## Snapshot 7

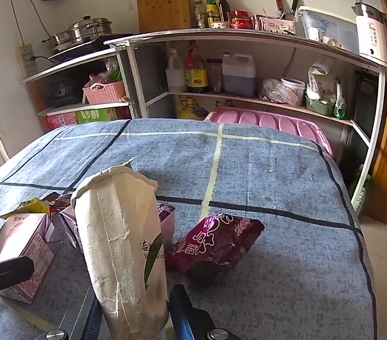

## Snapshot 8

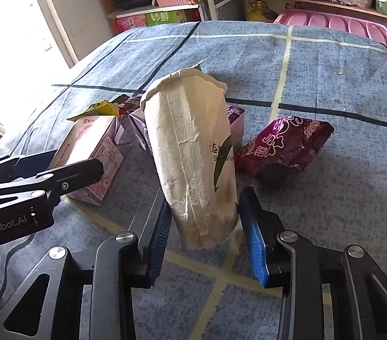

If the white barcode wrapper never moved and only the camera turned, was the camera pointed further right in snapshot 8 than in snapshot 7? no
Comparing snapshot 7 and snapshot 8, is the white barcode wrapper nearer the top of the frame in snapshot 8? yes
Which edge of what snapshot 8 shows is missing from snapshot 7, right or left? left
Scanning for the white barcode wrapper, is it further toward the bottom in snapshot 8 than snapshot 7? no
